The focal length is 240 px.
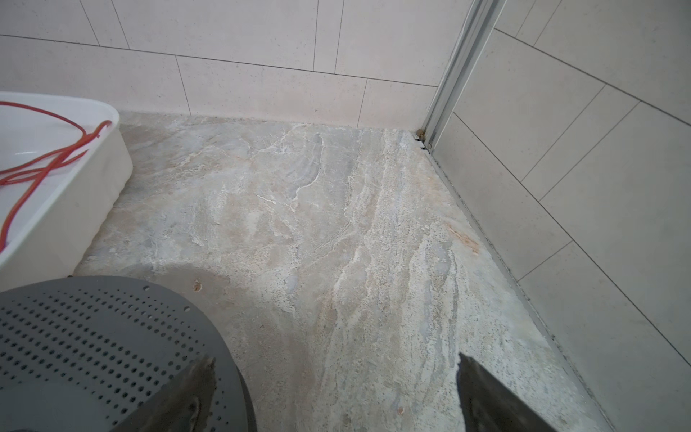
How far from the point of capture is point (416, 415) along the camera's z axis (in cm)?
19.0

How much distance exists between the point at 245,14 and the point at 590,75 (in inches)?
17.18

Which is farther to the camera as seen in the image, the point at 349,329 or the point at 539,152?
the point at 539,152

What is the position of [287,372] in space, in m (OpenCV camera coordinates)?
(-0.036, 0.104, 0.195)

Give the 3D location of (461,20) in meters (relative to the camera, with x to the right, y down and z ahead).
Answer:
(0.208, -0.320, 0.391)

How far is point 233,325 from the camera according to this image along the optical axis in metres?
0.21

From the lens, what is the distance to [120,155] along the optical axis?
0.26 metres

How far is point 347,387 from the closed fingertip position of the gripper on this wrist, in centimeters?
12.1

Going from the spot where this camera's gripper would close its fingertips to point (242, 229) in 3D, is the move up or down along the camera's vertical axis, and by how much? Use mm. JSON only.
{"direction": "up", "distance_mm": 53}

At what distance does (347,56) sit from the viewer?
40.4 cm

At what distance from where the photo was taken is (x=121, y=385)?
0.12m

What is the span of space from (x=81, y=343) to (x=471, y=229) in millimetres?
388

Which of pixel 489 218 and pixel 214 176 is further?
pixel 489 218

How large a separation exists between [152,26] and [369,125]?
37.0 cm

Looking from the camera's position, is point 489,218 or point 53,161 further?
point 489,218

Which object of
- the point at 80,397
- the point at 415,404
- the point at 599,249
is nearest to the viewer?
the point at 80,397

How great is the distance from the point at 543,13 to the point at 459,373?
439mm

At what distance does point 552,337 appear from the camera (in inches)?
11.94

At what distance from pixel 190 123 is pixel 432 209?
1.295 ft

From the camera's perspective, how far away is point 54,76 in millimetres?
363

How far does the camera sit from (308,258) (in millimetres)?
263

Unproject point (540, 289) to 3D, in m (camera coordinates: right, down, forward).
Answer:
(0.273, 0.070, 0.317)

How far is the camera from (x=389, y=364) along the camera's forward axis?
210 millimetres

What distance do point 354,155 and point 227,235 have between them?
23.7cm

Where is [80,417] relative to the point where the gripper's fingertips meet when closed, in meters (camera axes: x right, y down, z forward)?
(-0.115, 0.029, 0.016)

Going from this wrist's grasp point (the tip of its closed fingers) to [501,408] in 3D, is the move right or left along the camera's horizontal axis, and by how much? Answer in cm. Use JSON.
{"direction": "right", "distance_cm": 4.8}

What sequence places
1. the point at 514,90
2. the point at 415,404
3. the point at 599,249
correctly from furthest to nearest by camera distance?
the point at 514,90 > the point at 599,249 > the point at 415,404
